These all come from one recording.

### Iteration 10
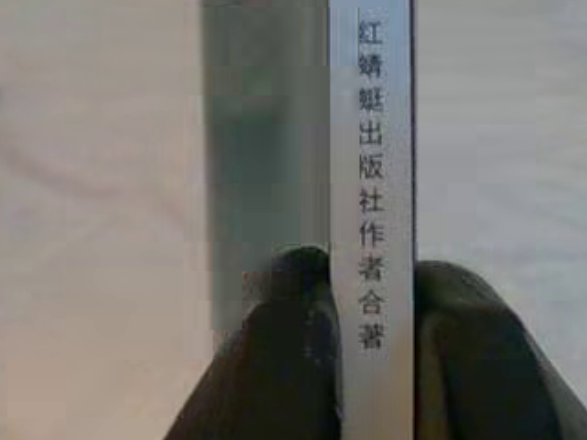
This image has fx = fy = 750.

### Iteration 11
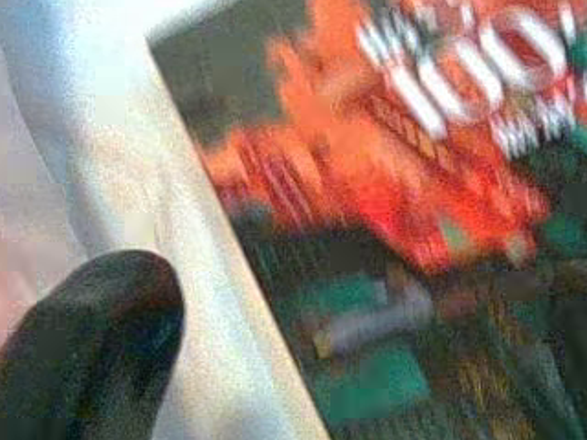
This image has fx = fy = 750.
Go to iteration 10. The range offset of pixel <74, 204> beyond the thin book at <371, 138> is 294 mm.
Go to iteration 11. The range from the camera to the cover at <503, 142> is 170 mm.
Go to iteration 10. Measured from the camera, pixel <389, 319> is 78 mm away.
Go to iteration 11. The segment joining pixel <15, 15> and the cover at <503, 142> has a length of 174 mm.
